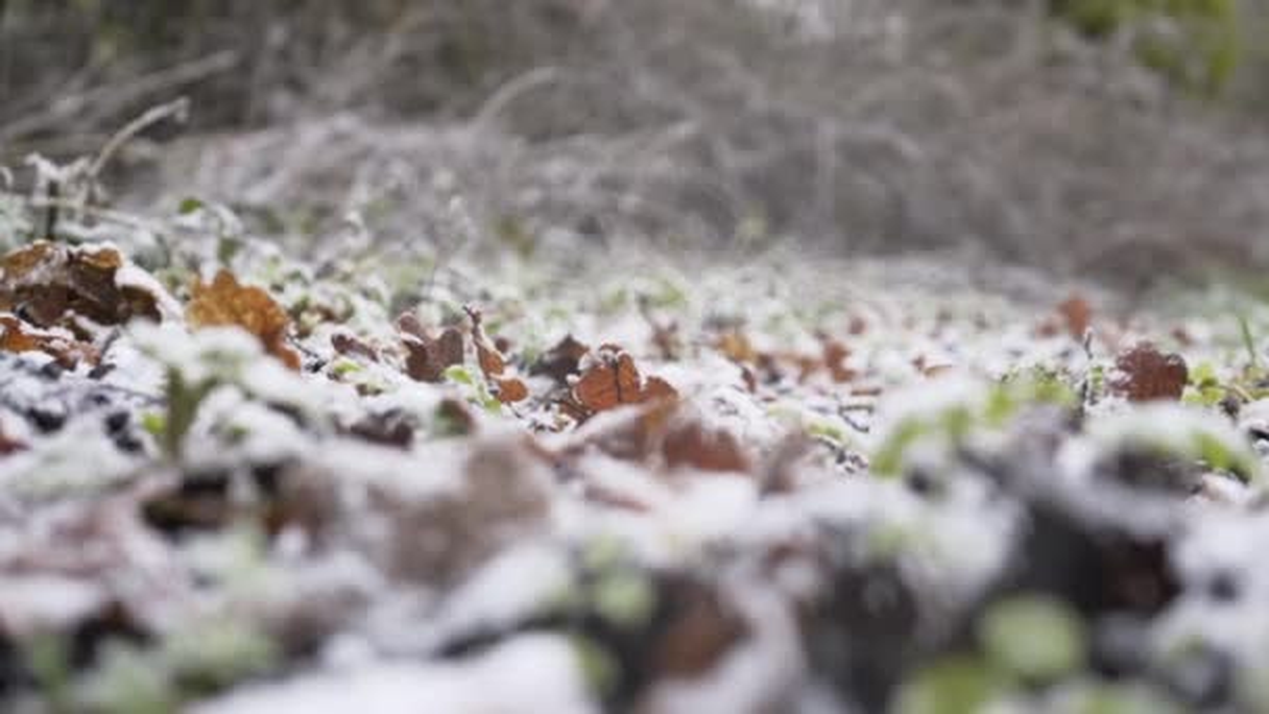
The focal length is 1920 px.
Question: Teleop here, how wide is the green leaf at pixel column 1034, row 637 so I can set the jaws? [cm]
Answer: about 2.6 cm

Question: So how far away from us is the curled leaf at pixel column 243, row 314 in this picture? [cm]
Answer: about 70.6 cm

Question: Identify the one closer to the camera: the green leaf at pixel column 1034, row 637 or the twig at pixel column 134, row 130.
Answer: the green leaf

